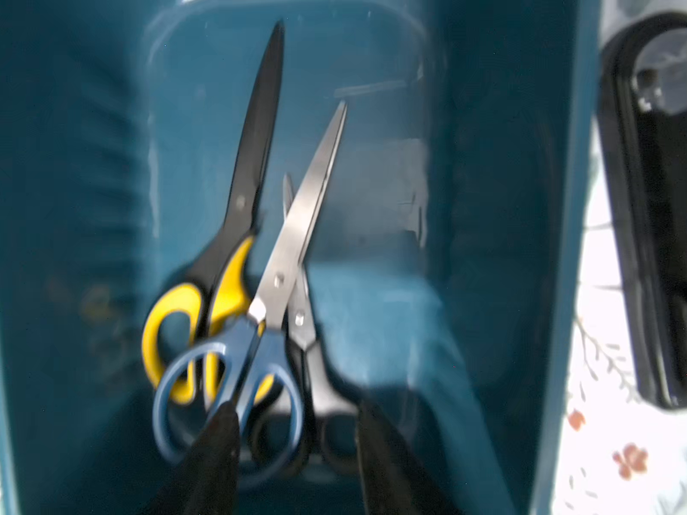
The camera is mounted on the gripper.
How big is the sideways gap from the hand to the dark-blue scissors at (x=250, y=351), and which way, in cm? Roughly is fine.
3 cm to the left to line up with the dark-blue scissors at (x=250, y=351).
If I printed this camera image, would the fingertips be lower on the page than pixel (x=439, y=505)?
No.
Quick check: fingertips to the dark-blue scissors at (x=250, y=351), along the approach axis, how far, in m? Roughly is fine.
About 0.04 m.
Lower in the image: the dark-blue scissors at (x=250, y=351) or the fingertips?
The fingertips are lower in the image.
